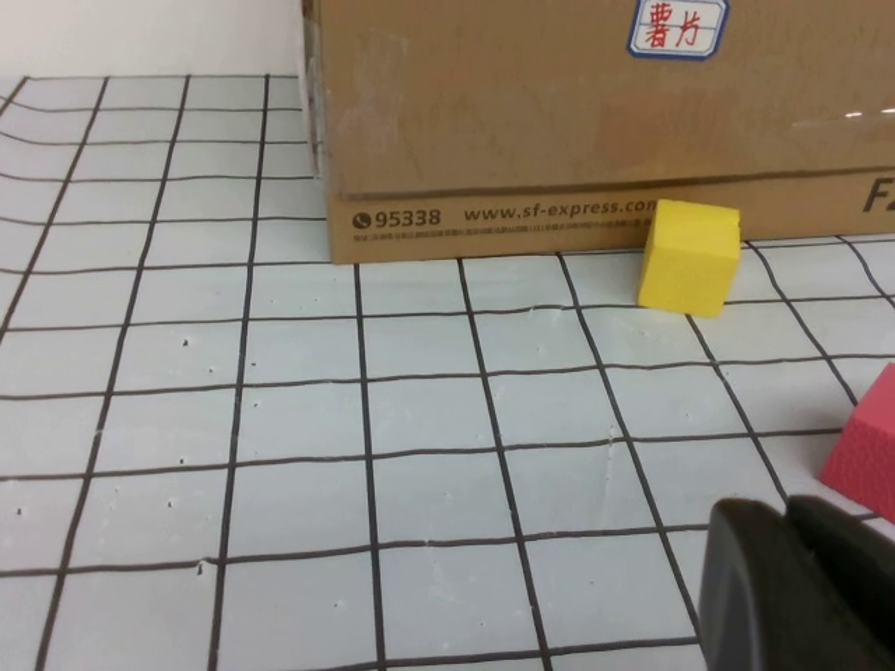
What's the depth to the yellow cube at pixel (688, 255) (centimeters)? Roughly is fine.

35

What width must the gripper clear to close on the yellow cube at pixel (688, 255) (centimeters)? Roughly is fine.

4

